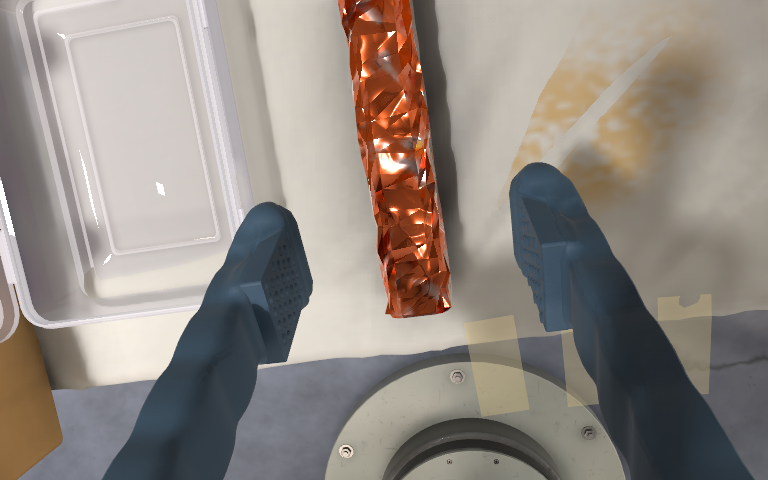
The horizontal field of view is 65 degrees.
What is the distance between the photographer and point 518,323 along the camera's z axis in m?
0.287

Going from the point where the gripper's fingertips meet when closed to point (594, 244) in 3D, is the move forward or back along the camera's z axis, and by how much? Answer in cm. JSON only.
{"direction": "back", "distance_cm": 4.3}

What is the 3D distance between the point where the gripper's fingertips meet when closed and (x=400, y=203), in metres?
0.068

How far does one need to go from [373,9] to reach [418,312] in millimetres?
121

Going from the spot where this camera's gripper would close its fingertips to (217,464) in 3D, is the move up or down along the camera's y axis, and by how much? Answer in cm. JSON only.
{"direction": "down", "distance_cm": 4.5}

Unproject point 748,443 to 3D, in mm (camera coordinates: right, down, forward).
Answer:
(642, 358, 1052)

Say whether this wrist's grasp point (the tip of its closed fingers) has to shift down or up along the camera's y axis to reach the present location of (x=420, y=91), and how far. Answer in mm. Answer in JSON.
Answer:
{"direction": "up", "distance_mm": 58}

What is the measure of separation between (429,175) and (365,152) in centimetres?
2.8

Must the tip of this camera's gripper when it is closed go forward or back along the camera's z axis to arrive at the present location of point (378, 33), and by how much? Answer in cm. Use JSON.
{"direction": "forward", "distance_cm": 5.3}

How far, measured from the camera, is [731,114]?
26.2 centimetres

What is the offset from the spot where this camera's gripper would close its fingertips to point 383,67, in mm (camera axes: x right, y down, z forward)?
(-7, -66, 57)

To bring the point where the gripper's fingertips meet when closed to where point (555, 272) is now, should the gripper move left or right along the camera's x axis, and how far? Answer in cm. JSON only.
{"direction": "right", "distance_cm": 3.3}

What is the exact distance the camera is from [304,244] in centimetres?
28.9

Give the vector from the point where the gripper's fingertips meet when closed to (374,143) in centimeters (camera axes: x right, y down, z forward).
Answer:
(-1.0, -3.7, 6.1)

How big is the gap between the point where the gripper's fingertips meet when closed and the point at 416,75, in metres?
0.090

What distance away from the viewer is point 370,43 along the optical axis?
0.759 feet

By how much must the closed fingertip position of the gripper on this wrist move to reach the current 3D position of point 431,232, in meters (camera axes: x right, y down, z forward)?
(0.013, -0.002, 0.068)

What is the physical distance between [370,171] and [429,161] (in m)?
0.024

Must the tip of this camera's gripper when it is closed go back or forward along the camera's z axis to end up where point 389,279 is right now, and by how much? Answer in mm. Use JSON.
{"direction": "forward", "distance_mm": 73}

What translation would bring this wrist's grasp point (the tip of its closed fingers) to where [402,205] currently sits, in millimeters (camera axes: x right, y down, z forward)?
(1, -13, 66)
